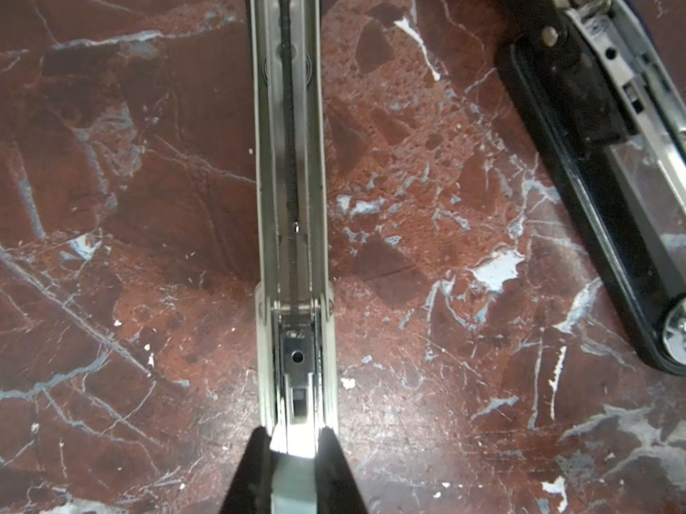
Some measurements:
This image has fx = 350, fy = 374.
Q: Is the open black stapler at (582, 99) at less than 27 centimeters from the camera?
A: Yes
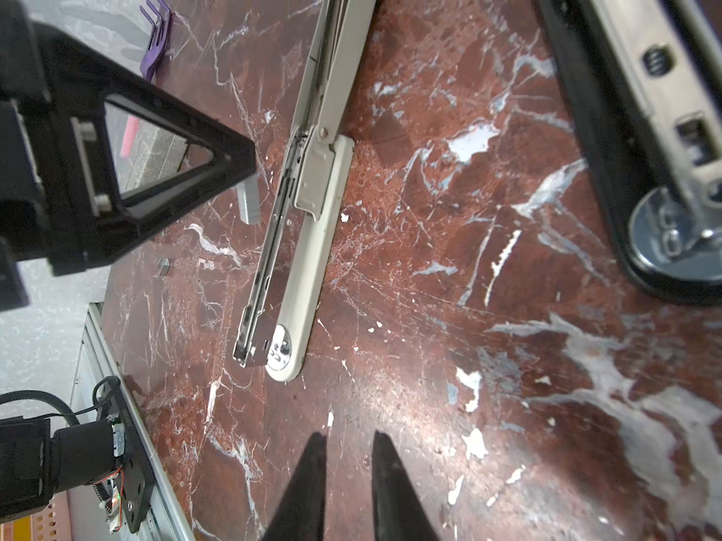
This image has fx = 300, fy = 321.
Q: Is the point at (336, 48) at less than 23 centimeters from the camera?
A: Yes
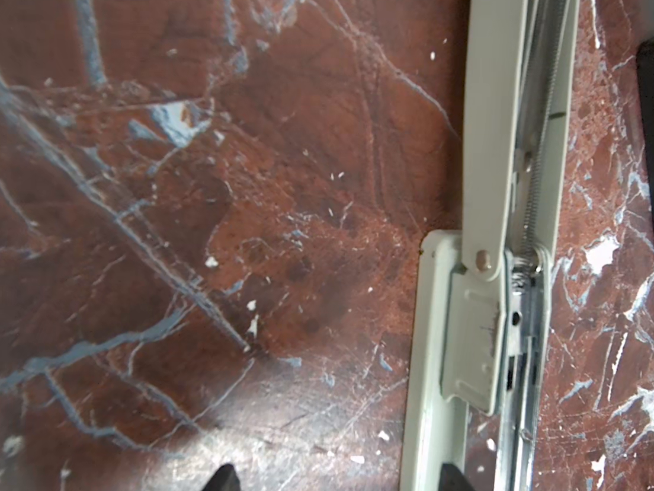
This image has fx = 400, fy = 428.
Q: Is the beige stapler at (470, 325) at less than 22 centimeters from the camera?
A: Yes
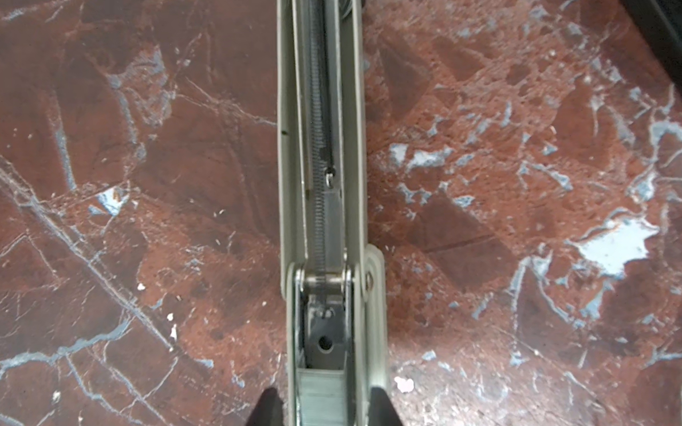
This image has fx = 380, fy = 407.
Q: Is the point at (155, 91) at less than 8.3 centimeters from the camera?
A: No
